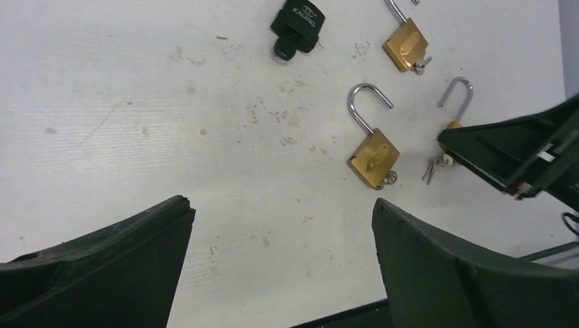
Seen from the camera, the spot at x=204, y=33 lies at a depth of 33.7 centimeters.
Seen from the camera, the spot at x=424, y=267 lies at a depth of 8.7 centimeters.
Seen from the camera, the spot at x=240, y=80 lies at a depth of 35.2 centimeters.
Seen from the camera, the spot at x=571, y=131 lies at a depth of 24.3 centimeters.
Seen from the camera, the spot at x=325, y=251 lies at a depth of 38.7 centimeters.
Seen from the camera, the spot at x=189, y=254 lies at a depth of 32.2 centimeters.
The depth of the spot at x=404, y=65 is 43.5 centimeters.
Going straight from the spot at x=204, y=33 to the spot at x=571, y=131 covers 35.8 centimeters.
